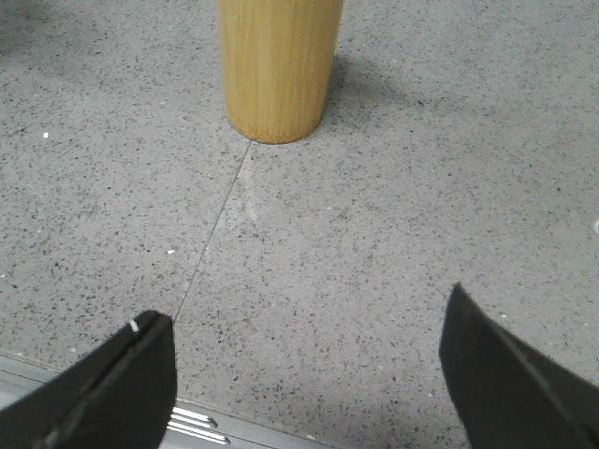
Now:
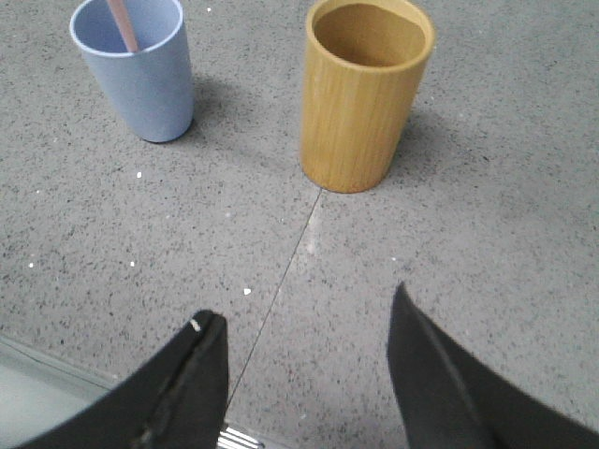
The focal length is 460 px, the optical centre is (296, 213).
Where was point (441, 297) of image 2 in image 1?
[378, 244]
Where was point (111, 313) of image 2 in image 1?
[15, 286]
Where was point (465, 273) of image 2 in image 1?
[403, 218]
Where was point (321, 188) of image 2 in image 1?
[251, 140]
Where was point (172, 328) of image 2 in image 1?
[86, 298]
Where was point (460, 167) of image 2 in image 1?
[395, 113]
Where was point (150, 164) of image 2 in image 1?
[58, 123]
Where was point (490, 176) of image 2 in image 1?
[426, 120]
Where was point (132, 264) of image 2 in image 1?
[38, 231]
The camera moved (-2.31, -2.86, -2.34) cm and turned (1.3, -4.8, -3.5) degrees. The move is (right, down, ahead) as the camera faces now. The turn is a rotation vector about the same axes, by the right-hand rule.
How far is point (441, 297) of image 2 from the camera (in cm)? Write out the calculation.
Same point in image 1: (378, 244)
Lens distortion: small
With the camera's turn undone = (378, 244) rotated by (-1.3, 4.8, 3.5) degrees = (416, 261)
Shift in y = 261 - 297 = -36 px
Pixels from centre = 261 - 213 = 48 px
Depth = (focal length * move down - pixels from centre * move ahead) / shift = (460 * (-2.86) - 48 * (-2.34)) / (-36) = (-1315.6 - (-112.32)) / (-36) = -1203.28 / (-36) = 33.4 cm
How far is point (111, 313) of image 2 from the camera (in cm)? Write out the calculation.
Same point in image 1: (15, 286)
Lens distortion: small
With the camera's turn undone = (15, 286) rotated by (-1.3, 4.8, 3.5) degrees = (61, 278)
Shift in x = 61 - 111 = -50 px
Pixels from centre = 61 - 296 = -235 px
Depth = (focal length * move right - pixels from centre * move ahead) / shift = (460 * (-2.31) - (-235) * (-2.34)) / (-50) = (-1062.6 - 549.9) / (-50) = -1612.5 / (-50) = 32.2 cm
